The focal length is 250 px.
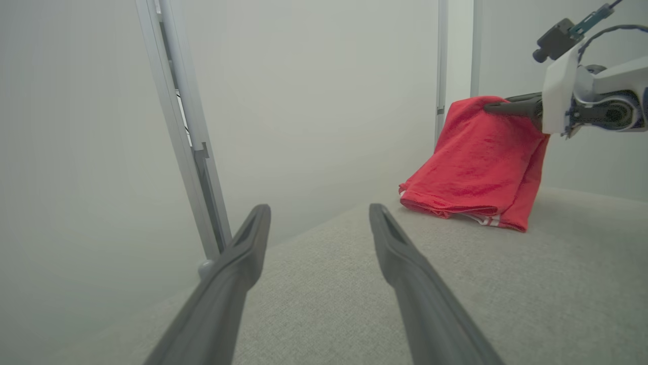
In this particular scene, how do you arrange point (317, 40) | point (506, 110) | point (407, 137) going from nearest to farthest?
point (506, 110), point (317, 40), point (407, 137)

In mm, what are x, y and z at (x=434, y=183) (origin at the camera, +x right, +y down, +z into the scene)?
(179, -18, 403)

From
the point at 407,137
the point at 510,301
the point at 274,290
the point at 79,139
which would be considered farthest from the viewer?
the point at 407,137

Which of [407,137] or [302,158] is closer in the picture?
[302,158]

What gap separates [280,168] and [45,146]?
42.8cm

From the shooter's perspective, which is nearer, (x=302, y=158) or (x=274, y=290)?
(x=274, y=290)

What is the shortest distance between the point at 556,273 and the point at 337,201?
1.987ft

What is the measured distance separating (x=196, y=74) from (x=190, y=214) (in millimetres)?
286

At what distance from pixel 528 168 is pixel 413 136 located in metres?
0.690

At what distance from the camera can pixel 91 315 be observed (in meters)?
0.438

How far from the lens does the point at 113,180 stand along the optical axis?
428 millimetres

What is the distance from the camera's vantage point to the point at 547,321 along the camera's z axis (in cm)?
17.6

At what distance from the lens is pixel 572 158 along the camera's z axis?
772 mm

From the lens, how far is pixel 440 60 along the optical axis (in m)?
1.003

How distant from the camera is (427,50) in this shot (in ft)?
3.083

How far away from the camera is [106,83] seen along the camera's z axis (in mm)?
397

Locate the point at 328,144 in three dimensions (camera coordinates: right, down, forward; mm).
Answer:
(13, -146, 730)

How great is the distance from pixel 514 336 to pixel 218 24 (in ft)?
2.134

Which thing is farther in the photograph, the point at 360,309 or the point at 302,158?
the point at 302,158

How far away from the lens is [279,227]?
68.3 cm

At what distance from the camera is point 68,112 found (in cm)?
37.3

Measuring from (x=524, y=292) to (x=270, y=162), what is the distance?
0.544 meters

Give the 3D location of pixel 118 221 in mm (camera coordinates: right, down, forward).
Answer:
(-375, 49, 443)
